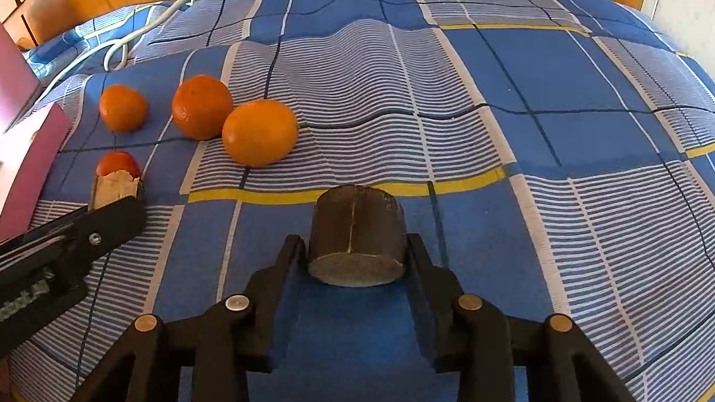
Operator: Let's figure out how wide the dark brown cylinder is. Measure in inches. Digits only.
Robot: 1.3
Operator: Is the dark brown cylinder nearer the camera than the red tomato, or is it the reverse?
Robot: dark brown cylinder
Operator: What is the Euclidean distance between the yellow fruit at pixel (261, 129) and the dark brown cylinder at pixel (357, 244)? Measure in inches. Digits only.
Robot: 3.1
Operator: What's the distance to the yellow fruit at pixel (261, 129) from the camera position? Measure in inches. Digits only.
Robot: 5.8
